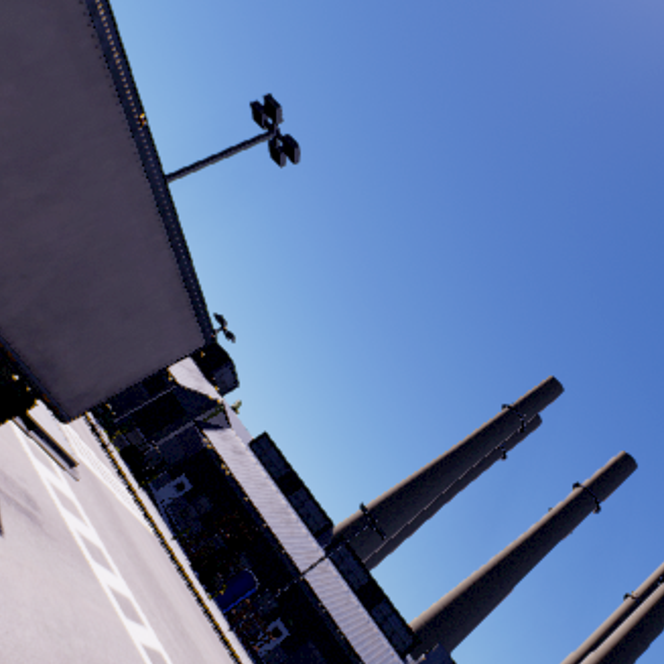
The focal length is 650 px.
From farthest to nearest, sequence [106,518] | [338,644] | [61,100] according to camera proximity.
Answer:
1. [338,644]
2. [106,518]
3. [61,100]

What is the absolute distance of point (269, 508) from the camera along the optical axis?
50.9 metres

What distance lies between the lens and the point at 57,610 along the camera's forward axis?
9504 millimetres

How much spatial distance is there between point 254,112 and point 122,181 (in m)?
13.7

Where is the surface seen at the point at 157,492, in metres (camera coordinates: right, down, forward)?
(-13.91, 13.28, 55.93)

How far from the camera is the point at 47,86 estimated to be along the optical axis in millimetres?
7279

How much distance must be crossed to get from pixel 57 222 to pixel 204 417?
45.7 metres

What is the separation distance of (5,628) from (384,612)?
50928 mm

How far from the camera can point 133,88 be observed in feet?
25.8

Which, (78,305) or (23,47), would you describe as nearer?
(23,47)

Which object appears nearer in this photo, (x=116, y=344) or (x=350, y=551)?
(x=116, y=344)

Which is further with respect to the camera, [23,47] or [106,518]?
[106,518]

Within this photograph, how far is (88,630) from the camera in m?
10.3

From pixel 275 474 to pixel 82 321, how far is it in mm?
51326

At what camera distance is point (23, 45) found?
6859 mm

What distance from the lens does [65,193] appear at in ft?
27.4

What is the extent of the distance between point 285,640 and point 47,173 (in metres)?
48.6

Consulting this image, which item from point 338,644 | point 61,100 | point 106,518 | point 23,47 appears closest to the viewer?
point 23,47

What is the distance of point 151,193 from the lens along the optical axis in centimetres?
907

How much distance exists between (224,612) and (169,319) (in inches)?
1591

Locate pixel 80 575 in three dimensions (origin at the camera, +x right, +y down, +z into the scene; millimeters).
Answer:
(-4333, 4320, 12176)

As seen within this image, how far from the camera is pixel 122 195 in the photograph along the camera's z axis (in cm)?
883

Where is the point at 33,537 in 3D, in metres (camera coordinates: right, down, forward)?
(-4.52, 3.20, 10.81)
